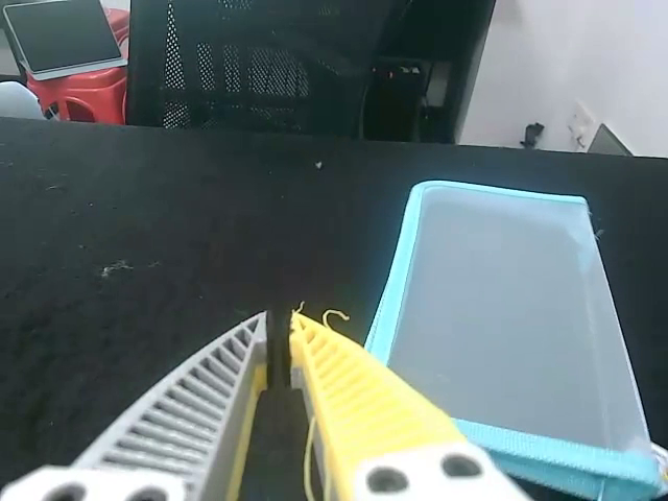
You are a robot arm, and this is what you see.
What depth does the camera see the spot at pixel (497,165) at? 16.7 in.
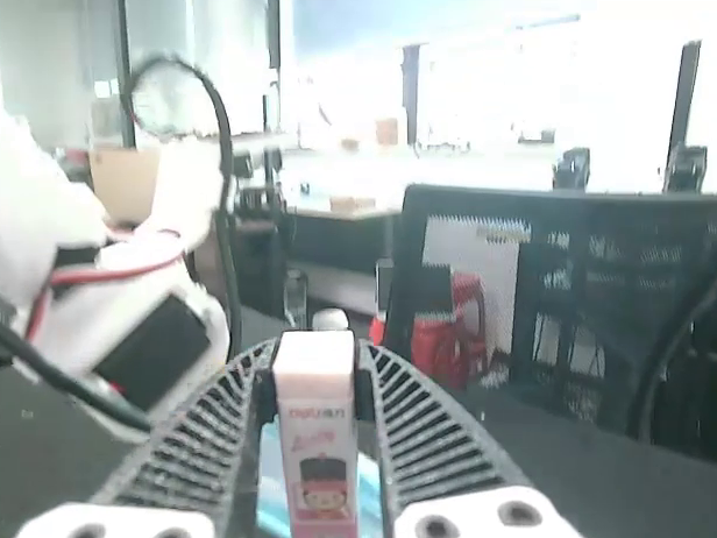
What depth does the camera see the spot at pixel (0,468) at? 15.0 in.
